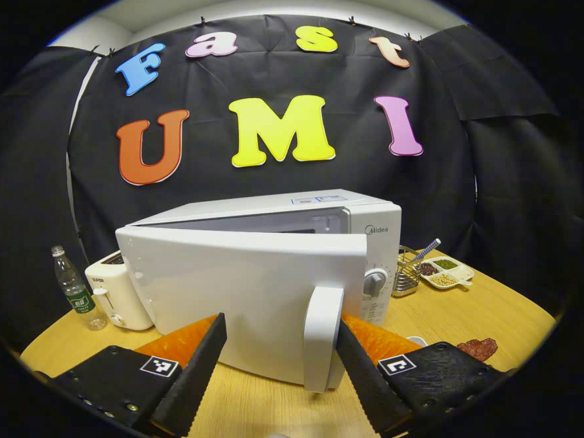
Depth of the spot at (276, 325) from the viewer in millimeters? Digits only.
159
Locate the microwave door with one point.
(250, 300)
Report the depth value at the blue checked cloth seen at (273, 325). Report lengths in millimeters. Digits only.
not in the image
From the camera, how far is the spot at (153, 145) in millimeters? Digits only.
623
